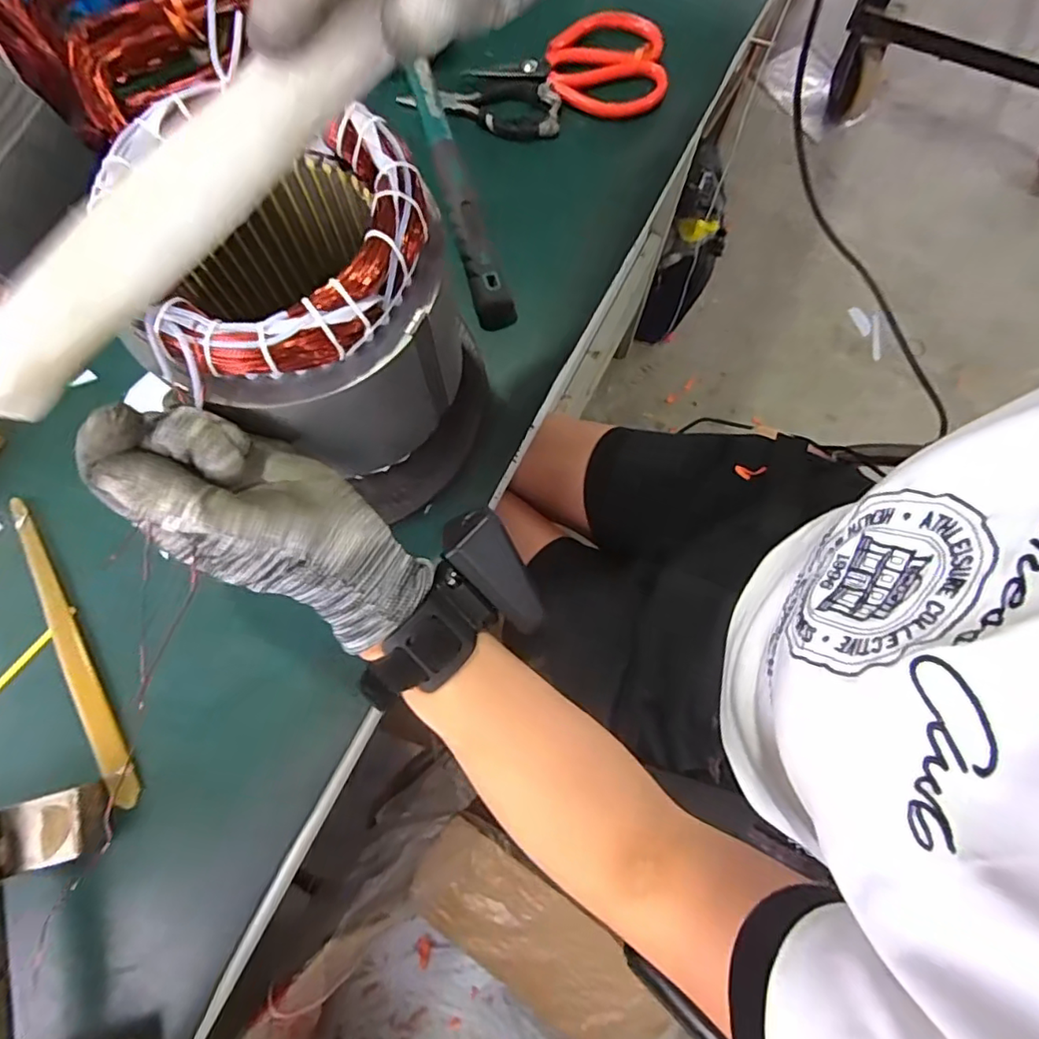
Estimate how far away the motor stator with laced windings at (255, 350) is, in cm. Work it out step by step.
Edges: (383, 118), (386, 520)
True span ~ 22.2 cm
Span in pixels = sqrt((386 - 383)**2 + (520 - 118)**2) = 402 px
Focal length ~ 570 px
Distance from the camera = focal length * true span / span in pixels = 570 * 22.2 / 402 = 31.5 cm
